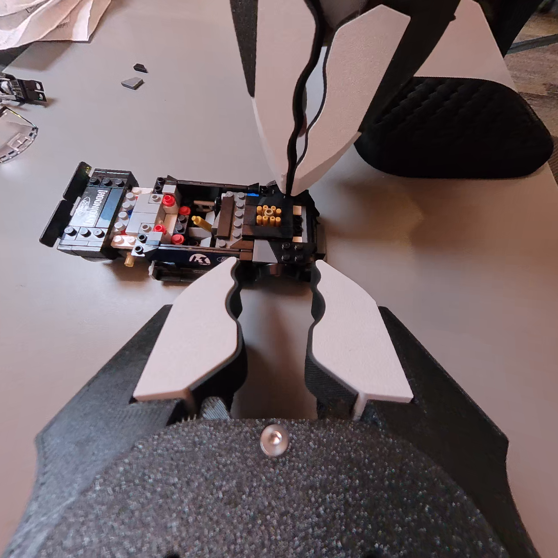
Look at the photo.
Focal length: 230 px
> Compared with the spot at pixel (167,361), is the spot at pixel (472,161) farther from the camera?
yes
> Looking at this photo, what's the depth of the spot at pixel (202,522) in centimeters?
approximately 3.9 centimetres
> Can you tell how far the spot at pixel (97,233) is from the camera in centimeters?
approximately 14.2 centimetres
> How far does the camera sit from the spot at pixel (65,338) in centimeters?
approximately 14.4 centimetres
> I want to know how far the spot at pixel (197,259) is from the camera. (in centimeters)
approximately 14.6 centimetres
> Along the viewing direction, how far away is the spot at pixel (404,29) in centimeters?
approximately 9.4 centimetres
